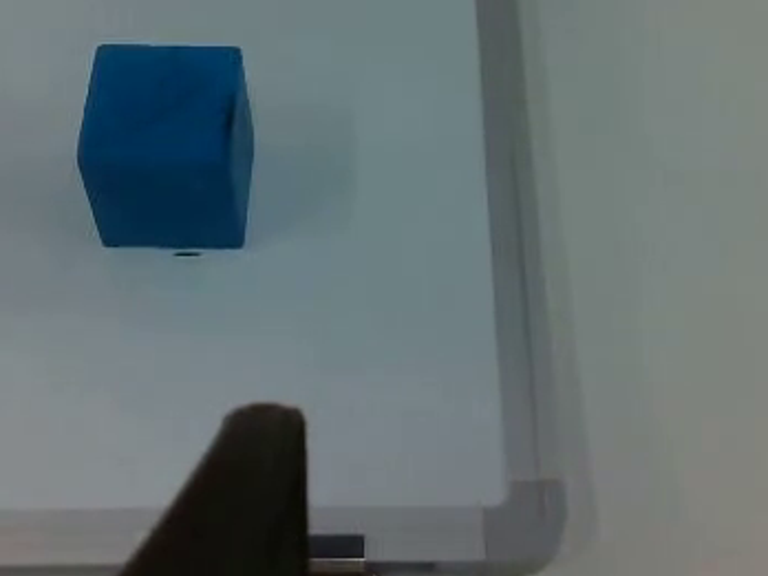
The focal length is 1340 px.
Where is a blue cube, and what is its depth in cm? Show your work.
Pixel: (168, 126)
Edge pixels: (163, 248), (168, 47)
Span in the image = sqrt((168 - 163)^2 + (248 - 47)^2) = 201 px
Real span: about 6.6 cm
Distance = focal length * real span / span in the image = 1340 * 6.6 / 201 = 44.0 cm
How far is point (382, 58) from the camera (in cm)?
50.3
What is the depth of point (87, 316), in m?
0.434
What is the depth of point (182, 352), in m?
0.424
